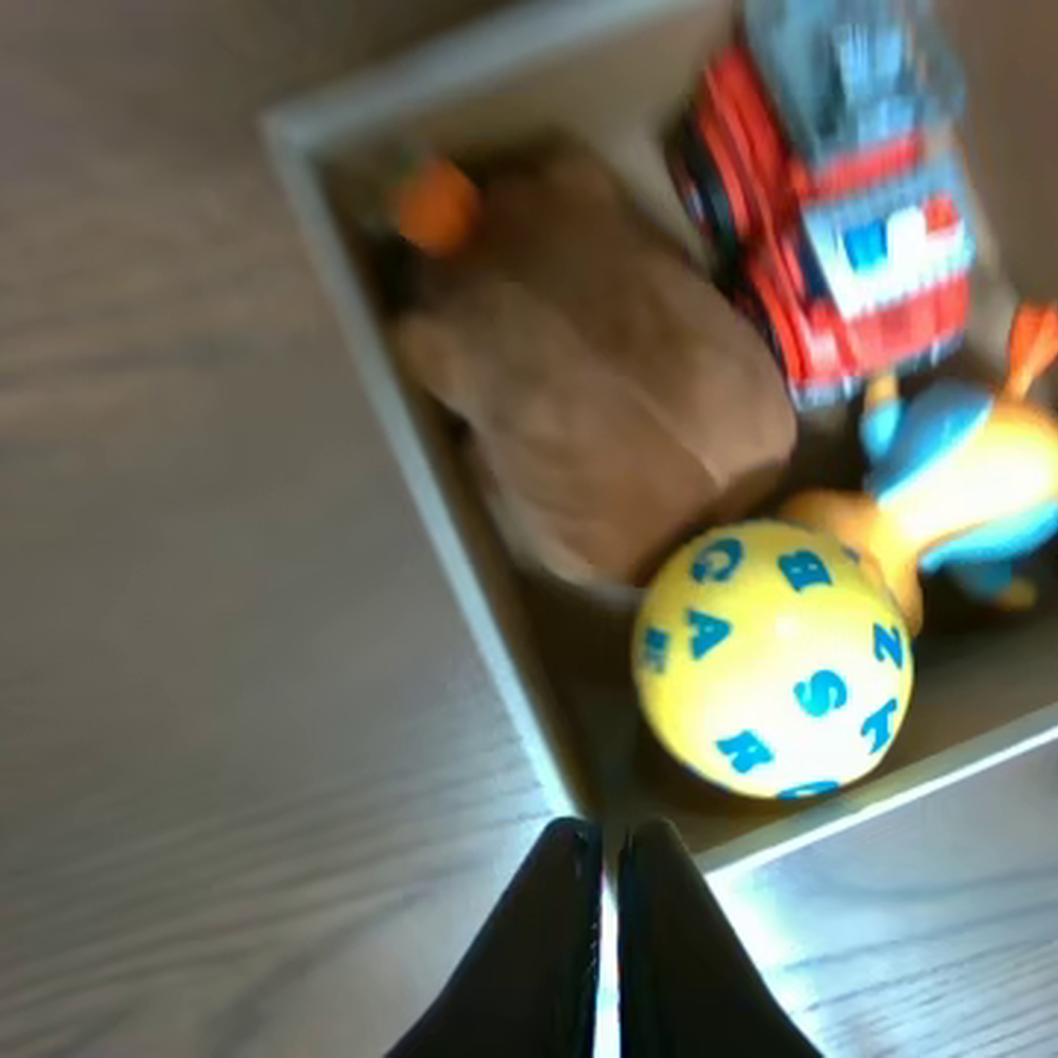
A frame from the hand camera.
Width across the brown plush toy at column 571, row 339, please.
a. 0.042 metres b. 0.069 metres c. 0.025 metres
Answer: b.
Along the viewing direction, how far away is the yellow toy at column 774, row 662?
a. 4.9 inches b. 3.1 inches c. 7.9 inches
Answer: c.
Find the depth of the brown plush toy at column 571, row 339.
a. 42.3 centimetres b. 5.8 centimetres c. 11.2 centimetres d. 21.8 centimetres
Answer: d.
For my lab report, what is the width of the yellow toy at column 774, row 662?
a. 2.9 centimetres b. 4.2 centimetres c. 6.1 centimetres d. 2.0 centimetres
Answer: c.
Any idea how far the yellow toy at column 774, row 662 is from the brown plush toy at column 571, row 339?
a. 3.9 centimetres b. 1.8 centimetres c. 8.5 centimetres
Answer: c.
